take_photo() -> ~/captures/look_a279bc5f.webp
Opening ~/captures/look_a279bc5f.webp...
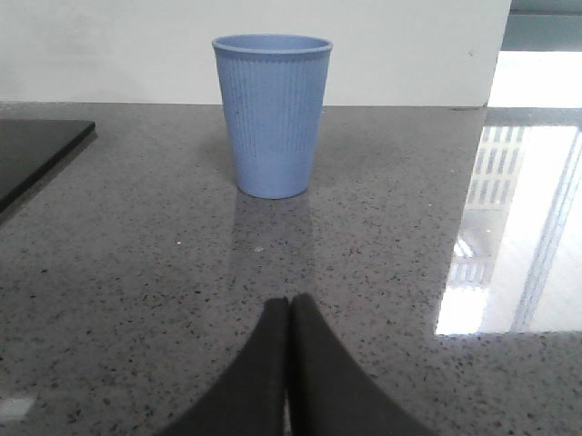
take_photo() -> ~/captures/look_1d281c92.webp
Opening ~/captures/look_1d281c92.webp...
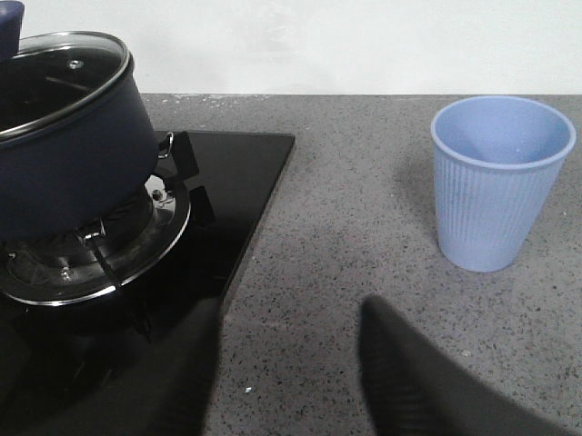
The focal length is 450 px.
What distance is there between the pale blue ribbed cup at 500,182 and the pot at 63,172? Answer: Straight line: 0.268 m.
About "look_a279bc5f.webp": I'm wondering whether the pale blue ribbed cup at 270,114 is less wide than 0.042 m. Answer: No.
